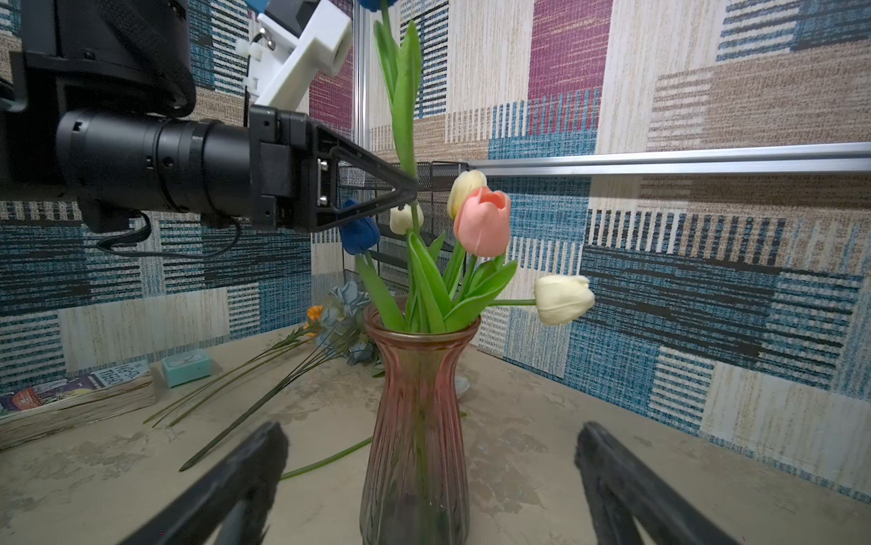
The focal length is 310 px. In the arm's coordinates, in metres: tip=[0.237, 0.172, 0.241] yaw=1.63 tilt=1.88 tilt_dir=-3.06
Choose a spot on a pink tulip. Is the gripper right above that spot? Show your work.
Pink tulip: pixel (482, 225)
Spot straight below the gripper: below the picture
Error right in the picture ≈ 0.028 m
Error up in the picture ≈ 0.091 m
Picture right, in the arm's axes = (cos(yaw), sin(yaw)) = (cos(1.63), sin(1.63)) = (-0.059, 0.998)
Picture up, in the arm's axes = (-sin(yaw), cos(yaw)) = (-0.998, -0.059)
Move = error right * picture right + error up * picture up = 0.028 * (-0.059, 0.998) + 0.091 * (-0.998, -0.059) = (-0.092, 0.023) m
Target = tip + move = (0.237, 0.172) + (-0.092, 0.023) = (0.145, 0.195) m
Distance to move = sqrt((-0.092)^2 + 0.023^2) = 0.095 m
Lined up (within 0.02 m)? 0.095 >= 0.02, so no
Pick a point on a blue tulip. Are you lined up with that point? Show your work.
Blue tulip: pixel (361, 235)
Spot straight below the gripper: below the picture
Error right in the picture ≈ -0.055 m
Error up in the picture ≈ 0.166 m
Picture right, in the arm's axes = (cos(yaw), sin(yaw)) = (cos(1.63), sin(1.63)) = (-0.059, 0.998)
Picture up, in the arm's axes = (-sin(yaw), cos(yaw)) = (-0.998, -0.059)
Move = error right * picture right + error up * picture up = -0.055 * (-0.059, 0.998) + 0.166 * (-0.998, -0.059) = (-0.162, -0.065) m
Target = tip + move = (0.237, 0.172) + (-0.162, -0.065) = (0.075, 0.107) m
Distance to move = sqrt((-0.162)^2 + (-0.065)^2) = 0.175 m
Lined up (within 0.02 m)? 0.175 >= 0.02, so no
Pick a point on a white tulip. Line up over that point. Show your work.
White tulip: pixel (567, 294)
Spot straight below the gripper: below the picture
Error right in the picture ≈ 0.112 m
Error up in the picture ≈ 0.155 m
Picture right, in the arm's axes = (cos(yaw), sin(yaw)) = (cos(1.63), sin(1.63)) = (-0.059, 0.998)
Picture up, in the arm's axes = (-sin(yaw), cos(yaw)) = (-0.998, -0.059)
Move = error right * picture right + error up * picture up = 0.112 * (-0.059, 0.998) + 0.155 * (-0.998, -0.059) = (-0.161, 0.103) m
Target = tip + move = (0.237, 0.172) + (-0.161, 0.103) = (0.076, 0.275) m
Distance to move = sqrt((-0.161)^2 + 0.103^2) = 0.191 m
Lined up before the move (within 0.02 m)? 0.191 >= 0.02, so no
